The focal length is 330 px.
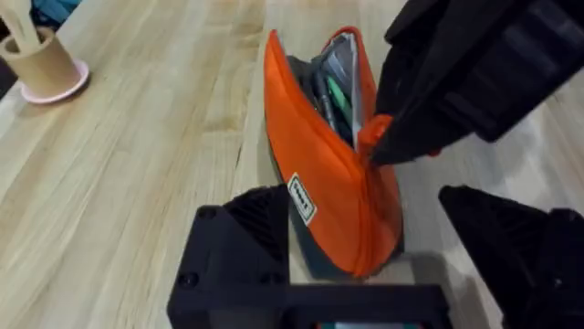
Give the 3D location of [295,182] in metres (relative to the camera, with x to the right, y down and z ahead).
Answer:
(0.004, 0.011, 0.253)

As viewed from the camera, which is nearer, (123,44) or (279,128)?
(279,128)

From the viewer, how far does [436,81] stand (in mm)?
120

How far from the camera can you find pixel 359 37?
0.300 m

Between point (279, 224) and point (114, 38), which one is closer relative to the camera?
point (279, 224)

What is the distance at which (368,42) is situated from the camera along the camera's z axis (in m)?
0.436

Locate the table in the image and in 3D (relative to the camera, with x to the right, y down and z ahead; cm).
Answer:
[164, 137], at (-13.5, -3.3, 35.9)

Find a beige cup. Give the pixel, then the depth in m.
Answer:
[41, 59], 0.369 m

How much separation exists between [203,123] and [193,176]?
7.1cm

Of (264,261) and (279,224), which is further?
(279,224)

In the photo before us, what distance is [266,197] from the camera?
17.0cm

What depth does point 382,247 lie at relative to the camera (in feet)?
0.725

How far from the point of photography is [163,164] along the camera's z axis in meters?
0.337

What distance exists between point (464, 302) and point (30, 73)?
484 millimetres

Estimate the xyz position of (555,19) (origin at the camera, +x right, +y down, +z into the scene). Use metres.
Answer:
(0.082, -0.045, 0.102)

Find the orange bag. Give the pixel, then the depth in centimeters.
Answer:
(318, 174), 22.2 centimeters

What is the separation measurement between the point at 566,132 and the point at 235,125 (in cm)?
33.5

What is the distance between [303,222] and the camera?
0.275 m

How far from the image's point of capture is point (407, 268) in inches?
10.24

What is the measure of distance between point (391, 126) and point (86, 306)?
0.264 meters
